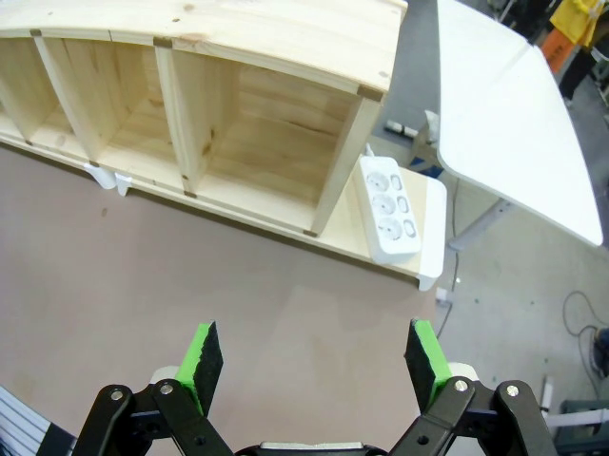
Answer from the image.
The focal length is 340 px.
I'd like the distance from the camera to the spot at pixel column 216, row 70. Answer in centimeters. Round it. Reply in plain English. The spot at pixel column 216, row 70 has a depth from the camera of 41 cm.
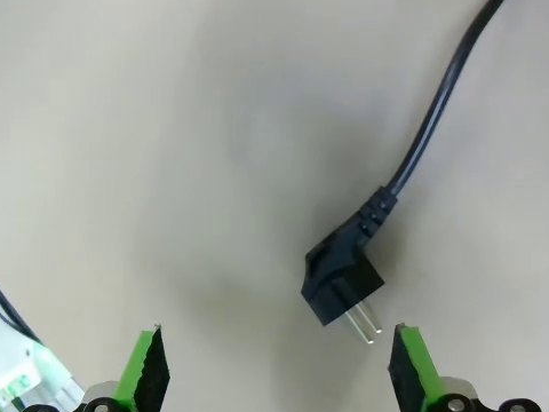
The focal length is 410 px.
I'd like the distance from the camera to the plug at column 342, row 285. Answer in centimeters. Round it. Reply in plain English. The plug at column 342, row 285 has a depth from the camera of 18 cm.
